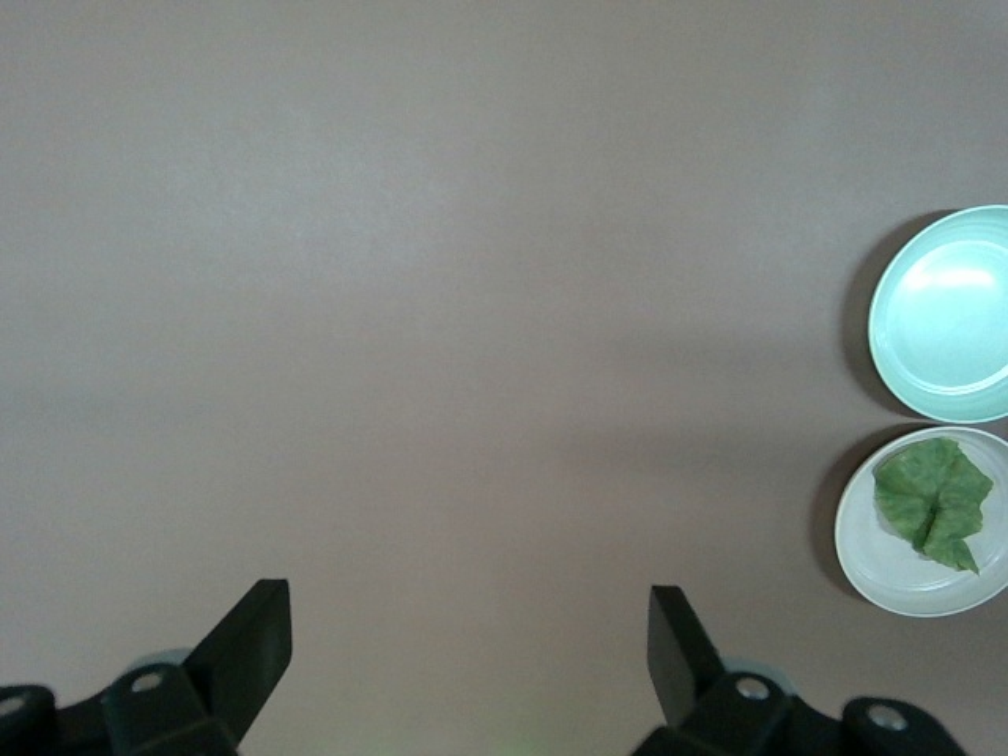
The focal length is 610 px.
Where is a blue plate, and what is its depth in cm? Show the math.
Position in the image: (939, 306)
Endpoints: (937, 221), (937, 419)
Size in pixels = 419 - 221 = 198 px
Real size ~ 18.3 cm
Depth = focal length * real size / size in pixels = 610 * 18.3 / 198 = 56.4 cm
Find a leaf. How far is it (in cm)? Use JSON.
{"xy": [933, 492], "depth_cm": 57.1}
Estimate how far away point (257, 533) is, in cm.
63.0
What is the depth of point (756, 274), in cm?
57.2
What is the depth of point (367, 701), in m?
0.666
